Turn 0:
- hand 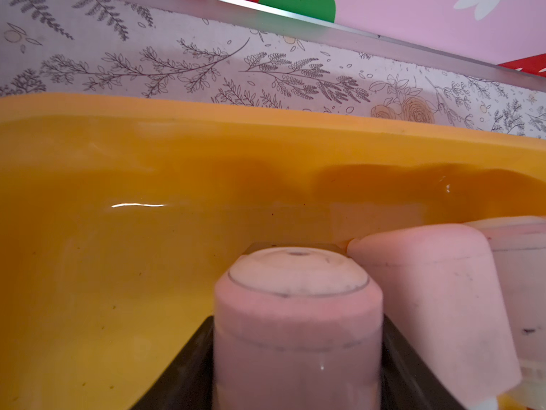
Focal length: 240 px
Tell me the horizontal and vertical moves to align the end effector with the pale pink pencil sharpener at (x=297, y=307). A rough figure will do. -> Approximately 0 cm right and 4 cm up.
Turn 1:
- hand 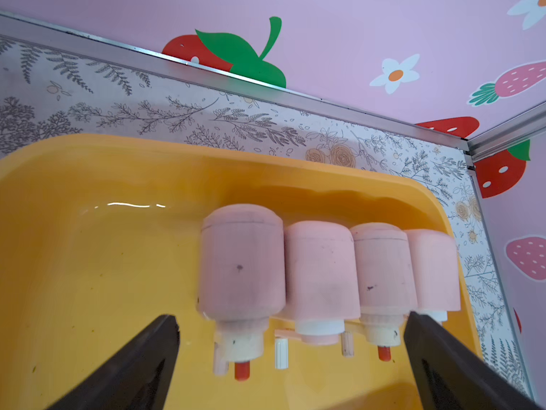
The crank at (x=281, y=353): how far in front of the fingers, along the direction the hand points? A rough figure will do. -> 6 cm.
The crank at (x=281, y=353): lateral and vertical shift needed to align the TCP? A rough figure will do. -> Roughly 1 cm left and 11 cm down.
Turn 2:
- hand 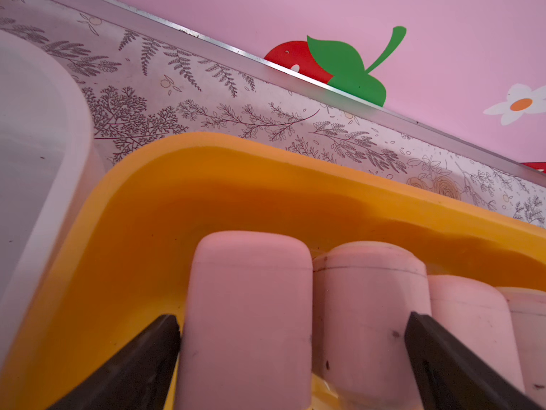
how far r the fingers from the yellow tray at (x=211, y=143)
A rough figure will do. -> Looks like 9 cm.
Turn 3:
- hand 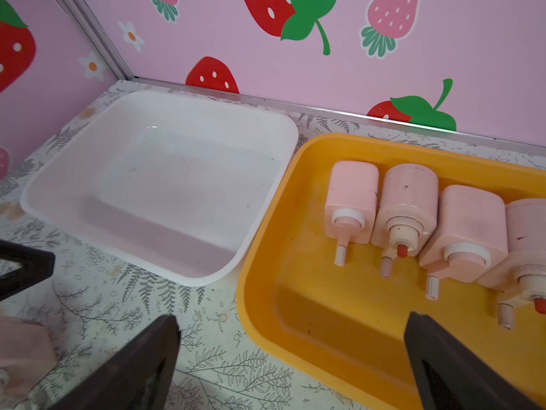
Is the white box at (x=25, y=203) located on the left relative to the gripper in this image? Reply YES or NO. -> YES
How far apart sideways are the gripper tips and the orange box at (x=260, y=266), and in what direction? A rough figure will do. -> Probably 3 cm left.
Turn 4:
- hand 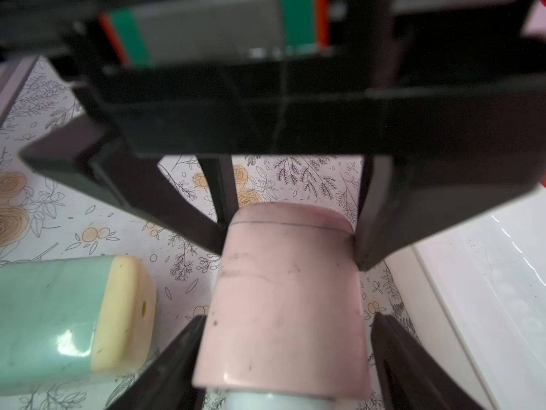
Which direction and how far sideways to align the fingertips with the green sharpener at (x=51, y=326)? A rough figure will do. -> Estimate: 11 cm left.
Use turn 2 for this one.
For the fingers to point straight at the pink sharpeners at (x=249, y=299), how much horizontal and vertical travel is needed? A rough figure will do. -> 2 cm left and 2 cm up to line up with the pink sharpeners at (x=249, y=299).
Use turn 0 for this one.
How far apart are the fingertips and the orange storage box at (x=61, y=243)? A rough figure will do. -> About 13 cm straight-line.
